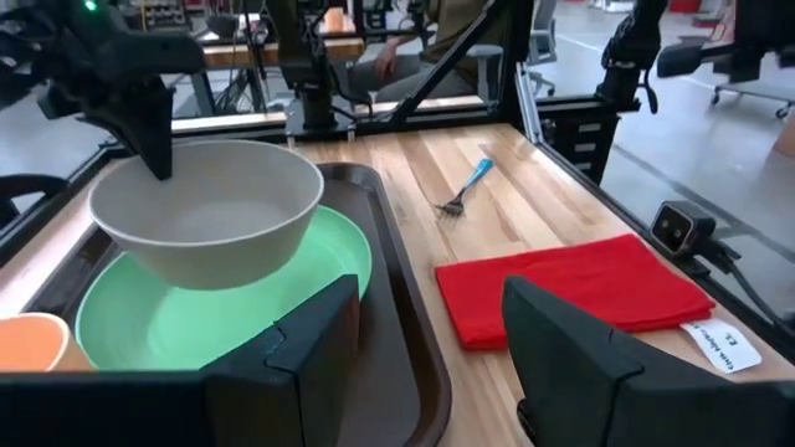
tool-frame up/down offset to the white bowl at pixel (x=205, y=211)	5.7 centimeters down
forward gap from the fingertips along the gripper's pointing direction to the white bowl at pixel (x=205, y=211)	25.6 centimeters
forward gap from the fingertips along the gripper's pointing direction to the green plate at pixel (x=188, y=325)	21.8 centimeters
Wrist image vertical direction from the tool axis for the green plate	Down
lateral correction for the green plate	Left
